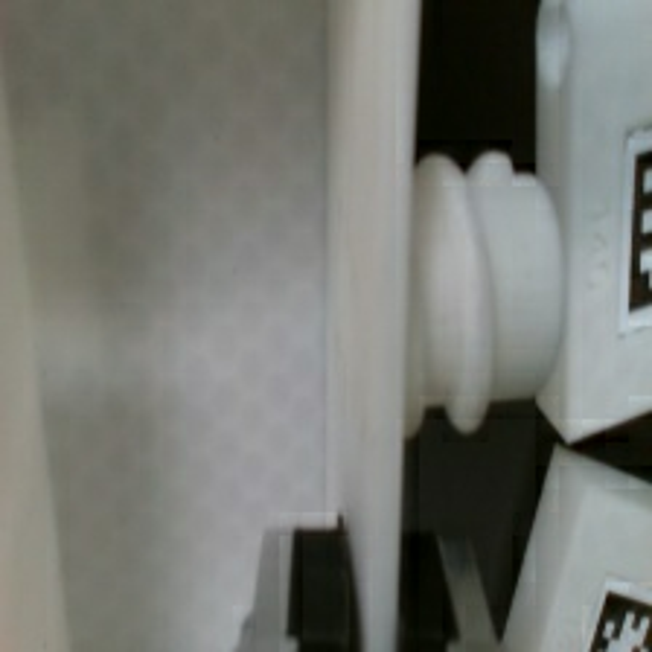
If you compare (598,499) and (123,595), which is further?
(598,499)

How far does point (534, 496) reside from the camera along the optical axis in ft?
0.393

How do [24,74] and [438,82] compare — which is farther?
[438,82]

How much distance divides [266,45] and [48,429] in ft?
0.179

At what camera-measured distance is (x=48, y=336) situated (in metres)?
0.075

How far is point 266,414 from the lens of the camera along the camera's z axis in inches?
3.76

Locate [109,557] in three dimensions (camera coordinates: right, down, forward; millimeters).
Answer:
(-40, 24, 84)

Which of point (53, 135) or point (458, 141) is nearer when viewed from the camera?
point (53, 135)

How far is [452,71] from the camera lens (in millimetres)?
96

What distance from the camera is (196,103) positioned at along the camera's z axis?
88mm

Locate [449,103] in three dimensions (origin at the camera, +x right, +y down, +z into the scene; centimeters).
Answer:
(2.5, -2.6, 9.8)

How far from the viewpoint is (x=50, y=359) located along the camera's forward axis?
0.076 meters

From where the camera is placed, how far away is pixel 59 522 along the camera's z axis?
0.081m

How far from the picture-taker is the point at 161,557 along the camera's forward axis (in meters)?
0.085

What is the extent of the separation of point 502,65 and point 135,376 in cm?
8.1

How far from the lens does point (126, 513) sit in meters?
0.083

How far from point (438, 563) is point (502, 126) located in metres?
0.058

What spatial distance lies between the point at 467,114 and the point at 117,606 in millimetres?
89

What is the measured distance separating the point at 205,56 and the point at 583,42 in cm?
7.3

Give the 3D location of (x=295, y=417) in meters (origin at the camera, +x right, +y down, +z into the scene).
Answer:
(-0.007, 0.011, 0.093)

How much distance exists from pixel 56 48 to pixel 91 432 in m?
0.035
